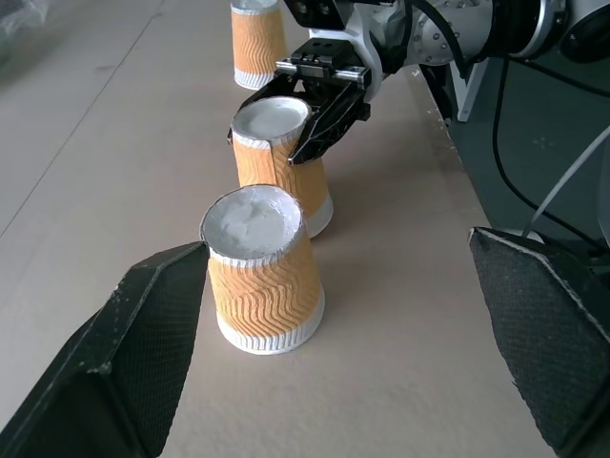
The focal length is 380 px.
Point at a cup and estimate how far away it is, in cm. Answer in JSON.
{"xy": [268, 290], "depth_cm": 18.7}
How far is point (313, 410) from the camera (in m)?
0.21
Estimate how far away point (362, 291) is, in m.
0.25
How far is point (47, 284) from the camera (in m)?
0.27
